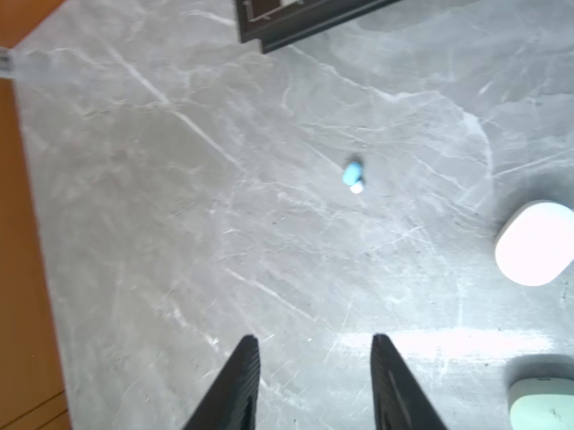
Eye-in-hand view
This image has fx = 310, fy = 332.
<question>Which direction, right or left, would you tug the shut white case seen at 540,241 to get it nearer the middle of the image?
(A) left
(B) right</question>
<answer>(A) left</answer>
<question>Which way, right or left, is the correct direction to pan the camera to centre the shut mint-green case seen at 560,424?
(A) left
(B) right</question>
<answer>(B) right</answer>
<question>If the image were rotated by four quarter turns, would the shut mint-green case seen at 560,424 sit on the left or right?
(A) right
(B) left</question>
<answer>(A) right</answer>
